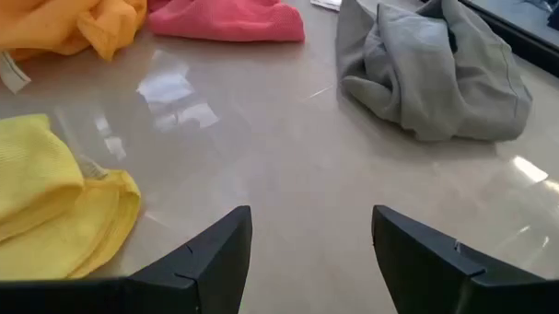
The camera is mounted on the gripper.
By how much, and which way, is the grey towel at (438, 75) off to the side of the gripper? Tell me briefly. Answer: Around 10.5 cm to the right.
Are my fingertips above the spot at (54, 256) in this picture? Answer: Yes.
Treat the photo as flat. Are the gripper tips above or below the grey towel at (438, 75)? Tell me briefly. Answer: The gripper tips appear below the grey towel at (438, 75) in the photo.
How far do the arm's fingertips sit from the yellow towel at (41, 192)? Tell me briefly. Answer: roughly 16.1 cm
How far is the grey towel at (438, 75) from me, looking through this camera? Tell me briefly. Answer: About 22.8 cm.
